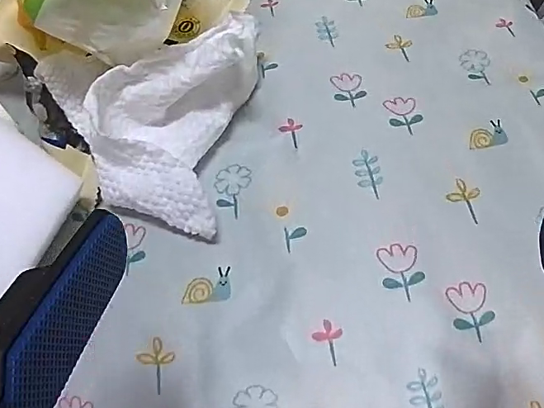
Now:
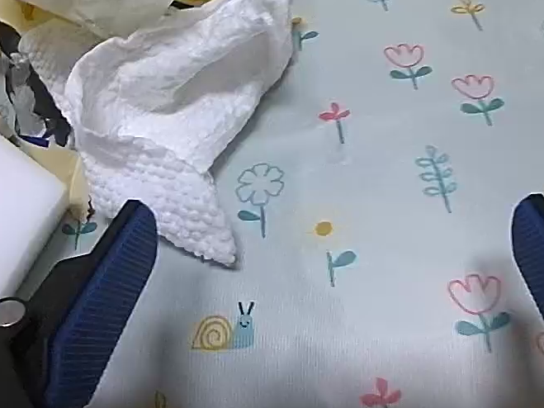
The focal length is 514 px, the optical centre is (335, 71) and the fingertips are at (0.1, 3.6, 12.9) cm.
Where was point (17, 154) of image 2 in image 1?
[41, 154]
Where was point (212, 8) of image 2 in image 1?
[197, 44]
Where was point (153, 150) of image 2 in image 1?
[153, 151]
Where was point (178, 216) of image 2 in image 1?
[172, 201]
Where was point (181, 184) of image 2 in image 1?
[175, 176]
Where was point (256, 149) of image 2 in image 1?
[229, 154]
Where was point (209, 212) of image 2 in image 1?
[196, 197]
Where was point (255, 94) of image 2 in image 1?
[229, 111]
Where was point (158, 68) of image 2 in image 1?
[154, 89]
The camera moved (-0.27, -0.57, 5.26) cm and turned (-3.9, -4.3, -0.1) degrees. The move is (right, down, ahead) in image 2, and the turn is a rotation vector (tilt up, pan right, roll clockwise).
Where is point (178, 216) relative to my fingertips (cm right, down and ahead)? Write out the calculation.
Same point in image 1: (172, 201)
Lens distortion: noticeable, but triangulation still works here
Corrected for the turn = (172, 201) rotated by (3.9, 4.3, 0.1) degrees = (215, 162)
Shift in y = 162 - 216 = -54 px
Pixels from centre = 162 - 71 = 91 px
Depth = (focal length × move down - pixels from centre × move ahead) / shift = (514 × (-0.57) - 91 × 5.26) / (-54) = (-292.98 - 478.66) / (-54) = -771.64 / (-54) = 14.3 cm
Right of the camera ≈ -4.7 cm
Down from the camera ≈ 4.3 cm
From the fingertips = (right, down, depth) - fingertips = (-4.7, 4.3, 14.3) - (0.1, 3.6, 12.9) = (-4.8, 0.7, 1.4) cm
Between the fingers? maybe
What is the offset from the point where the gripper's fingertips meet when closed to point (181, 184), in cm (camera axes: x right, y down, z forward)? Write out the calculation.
Same point in image 1: (175, 176)
Lens distortion: small
Corrected for the turn = (175, 176) rotated by (3.9, 4.3, 0.1) degrees = (218, 138)
Shift in y = 138 - 184 = -46 px
Pixels from centre = 138 - 71 = 67 px
Depth = (focal length × move down - pixels from centre × move ahead) / shift = (514 × (-0.57) - 67 × 5.26) / (-46) = (-292.98 - 352.42) / (-46) = -645.4 / (-46) = 14.0 cm
Right of the camera ≈ -4.4 cm
Down from the camera ≈ 3.2 cm
From the fingertips = (right, down, depth) - fingertips = (-4.4, 3.2, 14.0) - (0.1, 3.6, 12.9) = (-4.5, -0.4, 1.1) cm
Between the fingers? maybe
